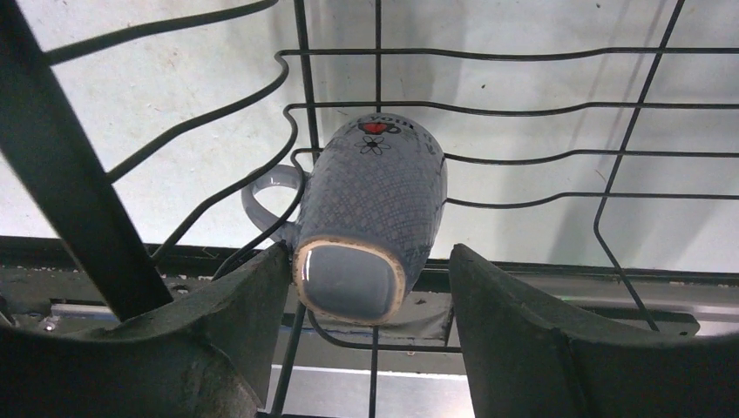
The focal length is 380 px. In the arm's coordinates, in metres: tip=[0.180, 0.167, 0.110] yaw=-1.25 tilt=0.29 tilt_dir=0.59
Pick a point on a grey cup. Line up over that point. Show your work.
Grey cup: at (360, 237)
Where the gripper would land: (368, 251)
Gap right in the image ≈ -0.002 m
Gap up in the image ≈ 0.017 m
Image right, in the arm's axes = (cos(yaw), sin(yaw)) = (cos(-1.25), sin(-1.25)) = (0.315, -0.949)
Image up, in the arm's axes = (-sin(yaw), cos(yaw)) = (0.949, 0.315)
Move = gap right × image right + gap up × image up = -0.002 × (0.315, -0.949) + 0.017 × (0.949, 0.315) = (0.016, 0.007) m
Target = tip + move = (0.180, 0.167) + (0.016, 0.007) = (0.196, 0.174) m
Length of the move = √(0.016² + 0.007²) = 0.017 m
Lined up before moving (within 0.02 m)? 0.017 < 0.02, so yes
